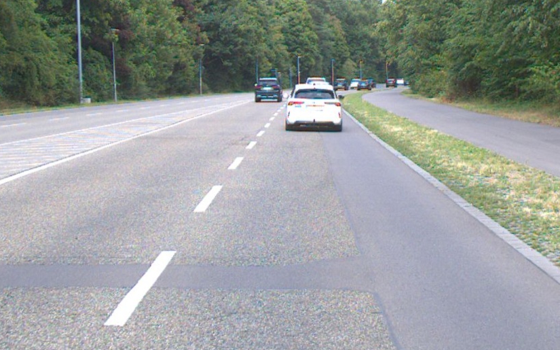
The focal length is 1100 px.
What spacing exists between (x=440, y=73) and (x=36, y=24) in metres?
27.8

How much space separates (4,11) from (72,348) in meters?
59.0

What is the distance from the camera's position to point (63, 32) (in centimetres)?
7966

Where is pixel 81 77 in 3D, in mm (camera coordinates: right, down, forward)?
(-13960, -6589, 77433)

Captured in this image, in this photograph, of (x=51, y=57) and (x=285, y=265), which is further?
(x=51, y=57)

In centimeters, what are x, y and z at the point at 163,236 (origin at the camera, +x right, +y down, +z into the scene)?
(-115, 57, 1095)

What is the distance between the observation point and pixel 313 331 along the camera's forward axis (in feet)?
22.7

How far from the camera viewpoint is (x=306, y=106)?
32722mm

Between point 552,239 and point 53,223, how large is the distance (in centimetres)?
527

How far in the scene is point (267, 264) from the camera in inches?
370

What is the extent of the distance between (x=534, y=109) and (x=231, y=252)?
116 ft

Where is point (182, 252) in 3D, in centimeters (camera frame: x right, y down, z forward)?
(-88, 66, 1007)

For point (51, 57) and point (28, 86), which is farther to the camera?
point (51, 57)

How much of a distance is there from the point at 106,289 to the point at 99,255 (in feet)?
5.44

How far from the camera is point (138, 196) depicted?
48.3 ft

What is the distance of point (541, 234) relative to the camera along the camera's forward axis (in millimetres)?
11198

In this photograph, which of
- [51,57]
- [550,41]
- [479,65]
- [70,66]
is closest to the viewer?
[550,41]

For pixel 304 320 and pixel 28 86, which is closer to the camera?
pixel 304 320

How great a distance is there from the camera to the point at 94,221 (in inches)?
477

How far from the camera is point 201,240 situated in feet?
35.2

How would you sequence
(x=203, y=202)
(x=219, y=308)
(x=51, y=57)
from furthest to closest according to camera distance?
(x=51, y=57)
(x=203, y=202)
(x=219, y=308)

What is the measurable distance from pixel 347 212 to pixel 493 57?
126 feet

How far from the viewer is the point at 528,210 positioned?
13.1 m
